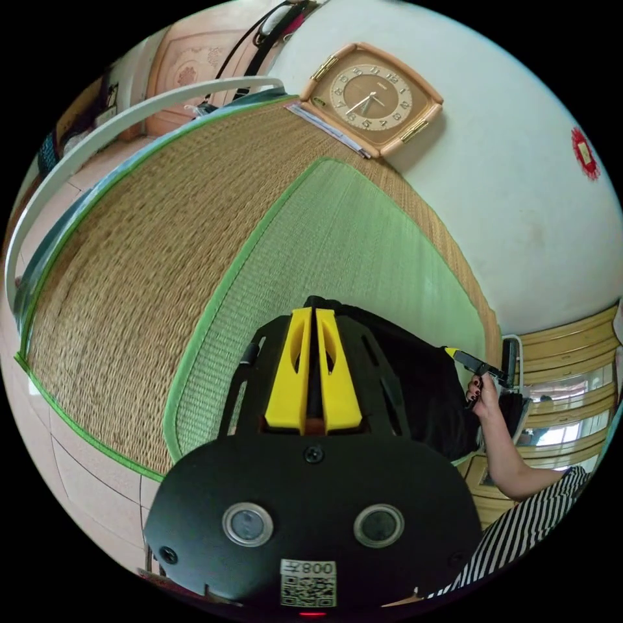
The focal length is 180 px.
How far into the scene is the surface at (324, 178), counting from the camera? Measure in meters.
About 0.361 m.
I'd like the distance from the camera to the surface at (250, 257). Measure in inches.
It's about 9.6 in away.
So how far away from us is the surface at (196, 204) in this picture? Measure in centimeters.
That's 21.4 cm.
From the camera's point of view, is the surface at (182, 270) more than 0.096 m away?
Yes
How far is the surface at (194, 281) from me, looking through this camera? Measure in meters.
I'd say 0.201 m.
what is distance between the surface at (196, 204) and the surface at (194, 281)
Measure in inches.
approx 5.2 in
